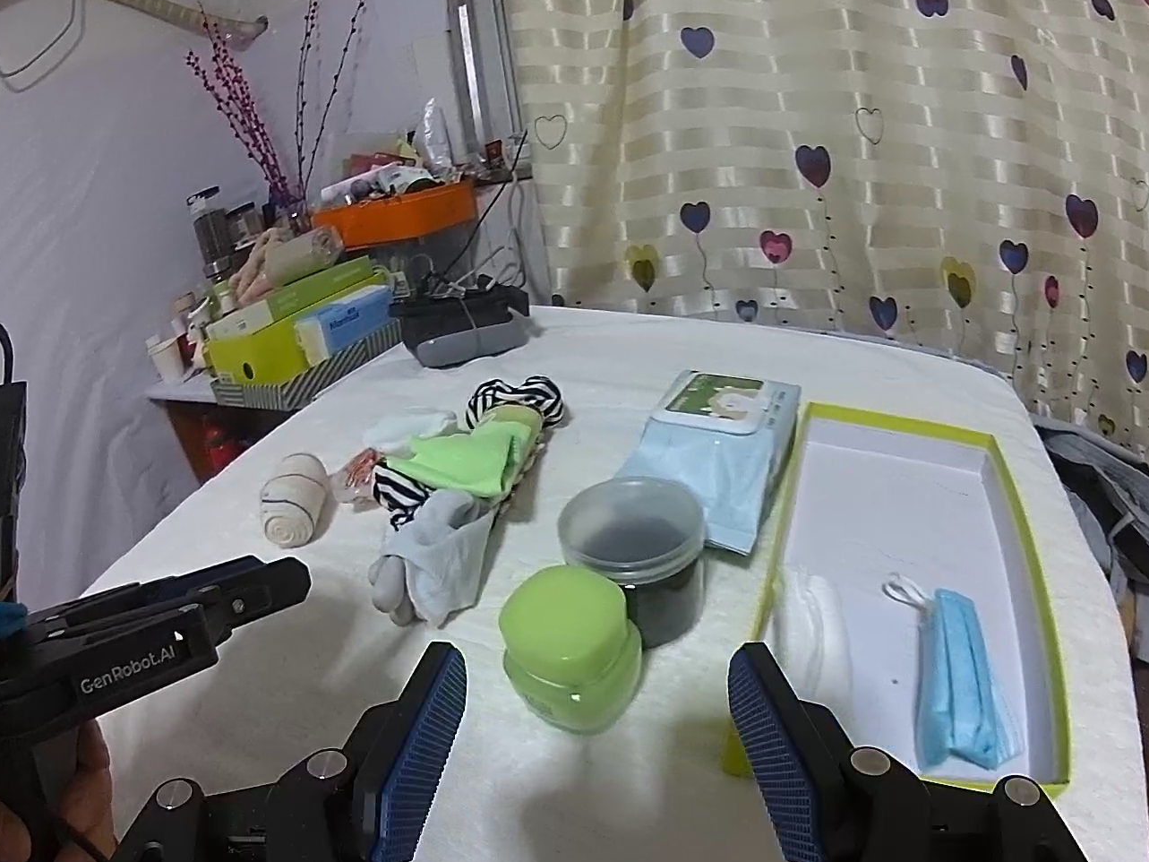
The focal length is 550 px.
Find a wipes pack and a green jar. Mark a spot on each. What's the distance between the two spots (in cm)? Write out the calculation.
Wipes pack: at (717, 434), depth ≈ 29.8 cm
Green jar: at (573, 643), depth ≈ 20.5 cm
Offset across the image ≈ 12.0 cm
Depth offset = 29.8 − 20.5 = 9.3 cm
Distance = √(offset across the image² + depth offset²) = √(12.0² + 9.3²) = 15.2 cm
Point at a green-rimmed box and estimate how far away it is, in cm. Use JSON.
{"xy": [881, 494], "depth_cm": 33.8}
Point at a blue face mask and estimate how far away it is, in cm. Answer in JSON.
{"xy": [961, 717], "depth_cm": 17.1}
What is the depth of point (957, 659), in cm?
19.1
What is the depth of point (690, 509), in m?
0.259
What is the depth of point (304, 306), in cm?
65.6
